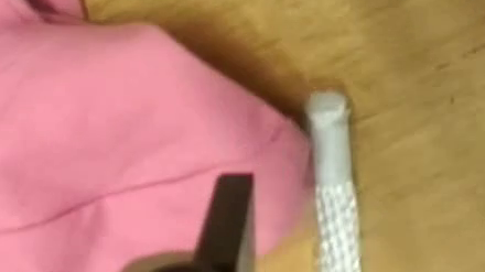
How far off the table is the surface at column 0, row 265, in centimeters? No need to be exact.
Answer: 6
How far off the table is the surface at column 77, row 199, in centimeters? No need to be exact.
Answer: 4
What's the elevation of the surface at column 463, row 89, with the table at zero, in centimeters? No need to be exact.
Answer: 0
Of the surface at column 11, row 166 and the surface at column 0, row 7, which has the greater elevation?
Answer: surface at column 11, row 166
